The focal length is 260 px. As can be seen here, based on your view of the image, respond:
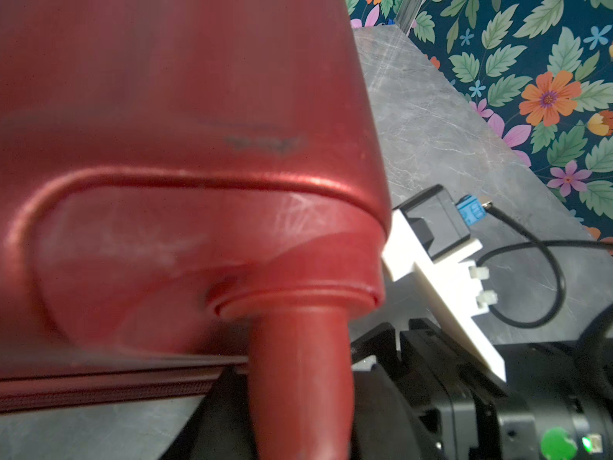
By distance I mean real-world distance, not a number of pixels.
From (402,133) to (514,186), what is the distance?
8.65 inches

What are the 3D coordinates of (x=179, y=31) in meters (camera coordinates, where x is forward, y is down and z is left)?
(0.069, -0.050, 0.034)

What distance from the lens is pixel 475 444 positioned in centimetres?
10.3

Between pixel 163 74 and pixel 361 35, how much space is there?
67.3 cm

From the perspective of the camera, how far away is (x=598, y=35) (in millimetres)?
400

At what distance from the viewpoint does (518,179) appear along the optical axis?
465mm

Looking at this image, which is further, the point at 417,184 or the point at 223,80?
the point at 417,184

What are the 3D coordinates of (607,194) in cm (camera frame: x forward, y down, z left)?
(44.6, -5.7, -52.8)

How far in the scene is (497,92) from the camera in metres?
0.532

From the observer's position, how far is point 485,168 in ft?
1.517

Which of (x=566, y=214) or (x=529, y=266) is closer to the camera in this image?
(x=529, y=266)

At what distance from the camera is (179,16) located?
7.2 cm

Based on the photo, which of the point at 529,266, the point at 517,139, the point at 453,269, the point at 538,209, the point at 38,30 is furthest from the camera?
the point at 517,139

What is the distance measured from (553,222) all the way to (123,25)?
1.959ft

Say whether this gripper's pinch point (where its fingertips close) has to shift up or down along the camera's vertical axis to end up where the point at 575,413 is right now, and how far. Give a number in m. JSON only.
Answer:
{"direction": "down", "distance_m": 0.025}

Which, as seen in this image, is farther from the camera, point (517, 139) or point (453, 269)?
point (517, 139)

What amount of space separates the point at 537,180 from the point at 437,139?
203 millimetres

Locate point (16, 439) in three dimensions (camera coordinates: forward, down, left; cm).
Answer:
(19.8, 15.5, 22.9)

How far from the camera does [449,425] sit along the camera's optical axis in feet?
0.342

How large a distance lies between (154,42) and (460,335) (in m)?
0.169

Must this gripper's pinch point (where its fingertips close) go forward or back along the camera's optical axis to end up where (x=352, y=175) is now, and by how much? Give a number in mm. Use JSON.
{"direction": "back", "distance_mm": 32}

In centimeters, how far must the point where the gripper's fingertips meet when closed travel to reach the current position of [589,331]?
13.2

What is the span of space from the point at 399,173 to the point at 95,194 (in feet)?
1.369

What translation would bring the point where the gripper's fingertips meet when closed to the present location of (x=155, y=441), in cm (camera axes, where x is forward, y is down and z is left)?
(12.0, 11.5, 12.7)

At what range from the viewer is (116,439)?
209 millimetres

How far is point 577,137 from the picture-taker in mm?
454

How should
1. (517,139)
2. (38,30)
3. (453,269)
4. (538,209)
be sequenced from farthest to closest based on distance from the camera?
(517,139), (538,209), (453,269), (38,30)
